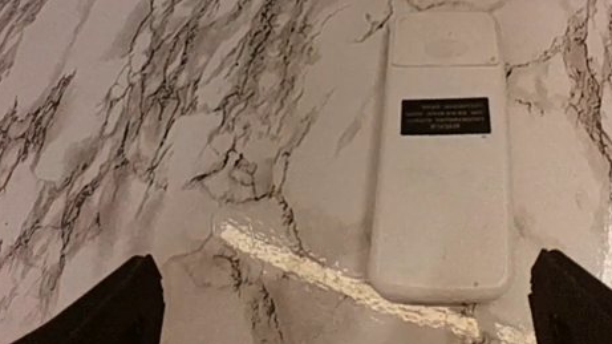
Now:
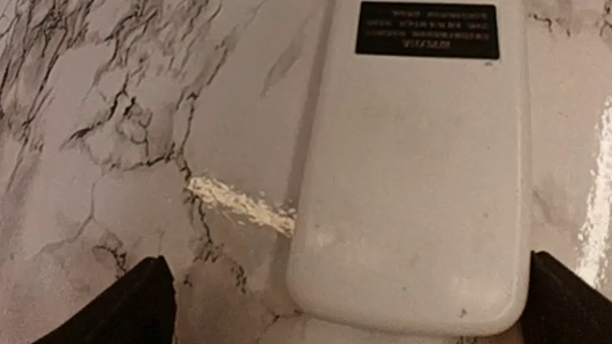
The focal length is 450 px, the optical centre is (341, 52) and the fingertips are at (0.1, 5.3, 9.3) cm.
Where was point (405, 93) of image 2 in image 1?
[433, 158]
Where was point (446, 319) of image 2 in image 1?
[466, 288]
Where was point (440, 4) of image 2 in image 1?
[452, 99]
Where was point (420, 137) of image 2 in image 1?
[439, 182]
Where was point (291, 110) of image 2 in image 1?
[356, 165]
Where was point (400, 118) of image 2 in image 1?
[430, 173]
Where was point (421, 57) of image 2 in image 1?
[442, 135]
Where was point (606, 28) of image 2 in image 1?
[569, 108]
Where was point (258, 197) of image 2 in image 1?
[336, 220]
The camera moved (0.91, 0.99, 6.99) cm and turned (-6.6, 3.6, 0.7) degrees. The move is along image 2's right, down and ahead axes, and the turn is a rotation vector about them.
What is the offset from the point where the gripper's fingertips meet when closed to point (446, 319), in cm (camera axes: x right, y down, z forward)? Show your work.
Same point in image 1: (466, 288)
Lens distortion: noticeable, but triangulation still works here
Without the rotation = (466, 288) rotated by (6.6, -3.6, -0.7) degrees = (433, 221)
Disparity in y = 221 - 319 = -98 px
Pixels from centre = 221 - 52 = 169 px
Depth = (focal length · move down - pixels from centre · move ahead) / disparity = (450 · 0.99 - 169 · 6.99) / (-98) = (445.5 - 1181.31) / (-98) = -735.81 / (-98) = 7.5 cm
Right of the camera ≈ 2.0 cm
Down from the camera ≈ 5.2 cm
From the fingertips = (right, down, depth) - fingertips = (2.0, 5.2, 7.5) - (0.1, 5.3, 9.3) = (1.9, -0.1, -1.8) cm
Is that point where the fingertips would close? yes
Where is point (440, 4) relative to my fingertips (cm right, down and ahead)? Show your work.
Same point in image 1: (452, 99)
Lens distortion: small
Without the rotation = (452, 99) rotated by (6.6, -3.6, -0.7) degrees = (422, 46)
Disparity in y = 46 - 4 = 42 px
Pixels from centre = 46 - 52 = -6 px
Depth = (focal length · move down - pixels from centre · move ahead) / disparity = (450 · 0.99 - (-6) · 6.99) / 42 = (445.5 - (-41.94)) / 42 = 487.44 / 42 = 11.6 cm
Right of the camera = (x - centre x) · depth / focal length = (440 - 341) · 11.6 / 450 = 2.6 cm
Down from the camera = (y - centre y) · depth / focal length = (4 - 52) · 11.6 / 450 = -1.2 cm
From the fingertips = (right, down, depth) - fingertips = (2.6, -1.2, 11.6) - (0.1, 5.3, 9.3) = (2.5, -6.5, 2.3) cm
Is that point where the fingertips would close? no
